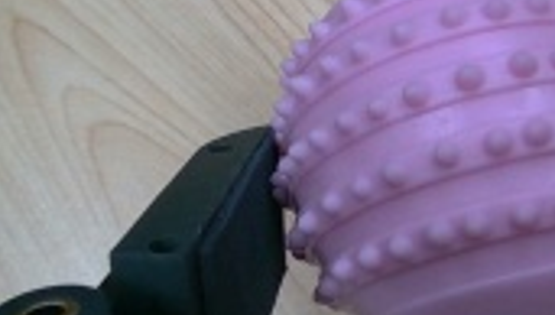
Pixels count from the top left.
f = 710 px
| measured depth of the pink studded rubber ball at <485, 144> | 7.2cm |
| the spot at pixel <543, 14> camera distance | 7.6cm |
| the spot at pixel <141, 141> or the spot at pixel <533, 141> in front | the spot at pixel <533, 141> |
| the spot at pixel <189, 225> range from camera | 7.8cm |
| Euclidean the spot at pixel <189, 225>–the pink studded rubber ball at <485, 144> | 3.2cm |
